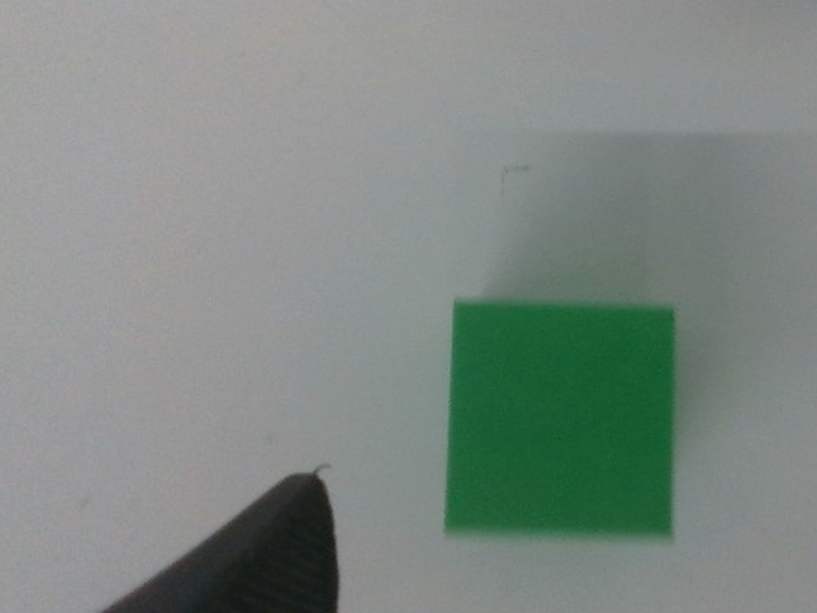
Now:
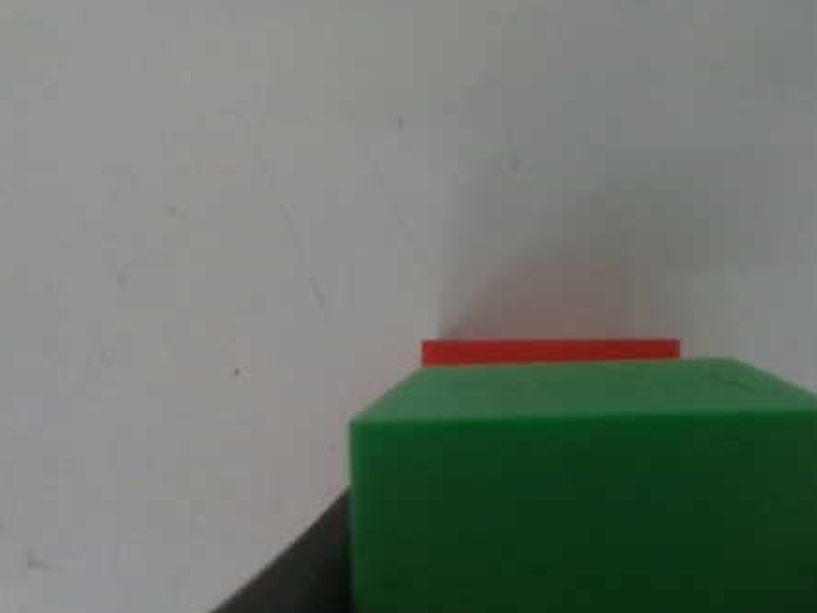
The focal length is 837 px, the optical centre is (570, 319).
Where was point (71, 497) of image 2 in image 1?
out of view
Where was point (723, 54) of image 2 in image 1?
out of view
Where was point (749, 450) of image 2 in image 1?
moved
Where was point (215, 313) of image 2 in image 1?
out of view
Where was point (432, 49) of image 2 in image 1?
out of view
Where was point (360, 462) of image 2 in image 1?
on the gripper
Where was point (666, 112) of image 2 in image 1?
out of view
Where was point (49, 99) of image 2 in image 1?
out of view
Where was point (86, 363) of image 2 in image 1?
out of view
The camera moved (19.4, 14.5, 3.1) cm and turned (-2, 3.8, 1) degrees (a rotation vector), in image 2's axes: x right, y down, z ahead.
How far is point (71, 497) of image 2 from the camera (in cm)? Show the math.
Same point in image 1: out of view, so can't triangulate
Estimated depth: about 19.6 cm
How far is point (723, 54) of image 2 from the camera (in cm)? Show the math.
Same point in image 1: out of view, so can't triangulate
Estimated depth: about 20.8 cm
